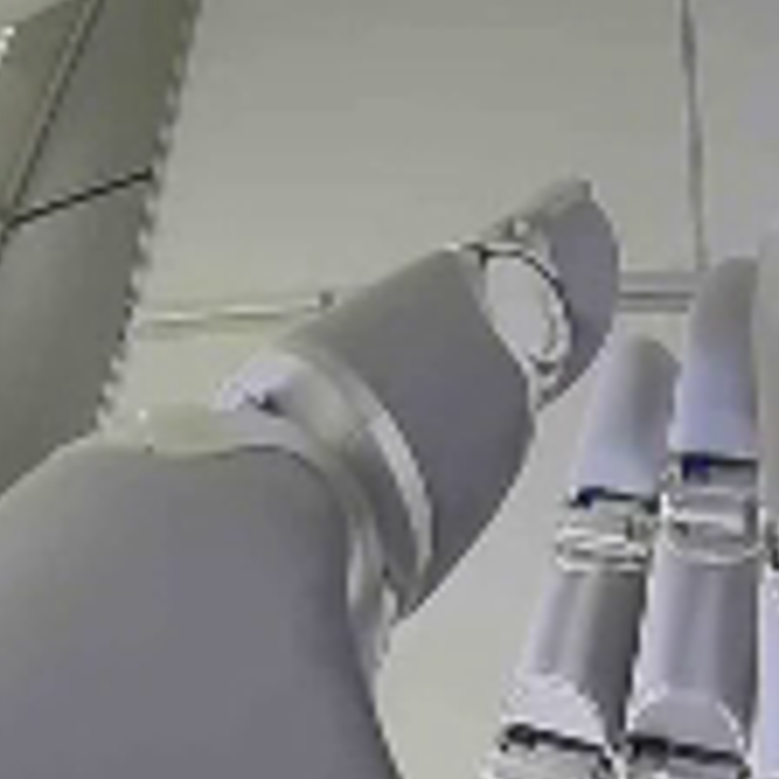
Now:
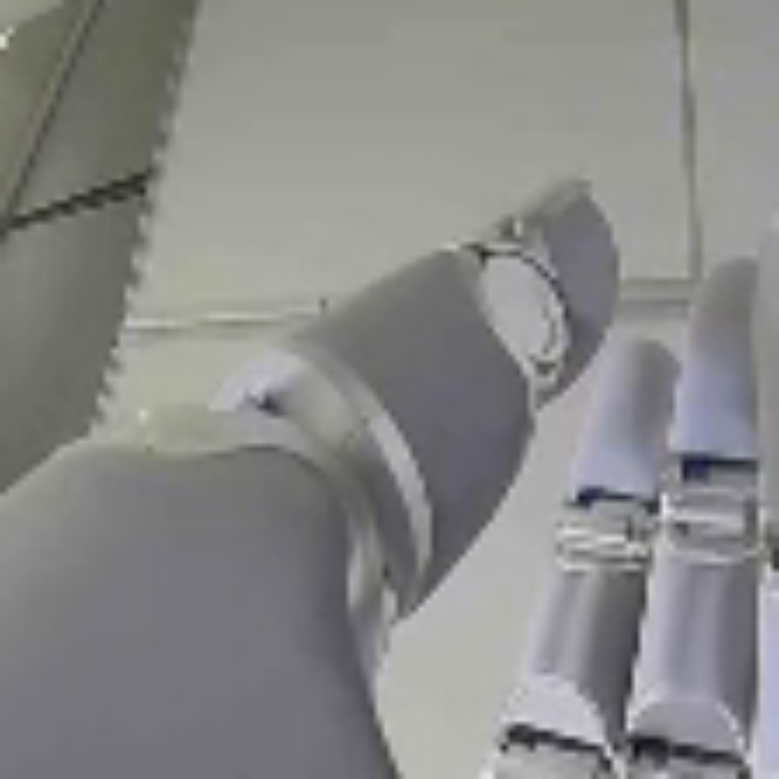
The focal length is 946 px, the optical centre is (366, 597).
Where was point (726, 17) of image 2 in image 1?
[729, 8]
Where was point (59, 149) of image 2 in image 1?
[61, 148]
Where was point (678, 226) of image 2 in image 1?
[680, 221]
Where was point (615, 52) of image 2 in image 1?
[618, 44]
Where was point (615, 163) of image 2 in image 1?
[616, 161]
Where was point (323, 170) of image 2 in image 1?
[326, 165]
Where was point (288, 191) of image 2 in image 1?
[291, 186]
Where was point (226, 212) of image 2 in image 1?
[229, 208]
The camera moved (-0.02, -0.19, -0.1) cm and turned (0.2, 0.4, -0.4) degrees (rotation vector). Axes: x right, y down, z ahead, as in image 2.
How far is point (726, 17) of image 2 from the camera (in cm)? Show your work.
Same point in image 1: (729, 8)
Lens distortion: too large to triangulate
Depth ~ 122.7 cm
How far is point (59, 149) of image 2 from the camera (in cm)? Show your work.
Same point in image 1: (61, 148)
Lens distortion: too large to triangulate
Depth ~ 188.6 cm
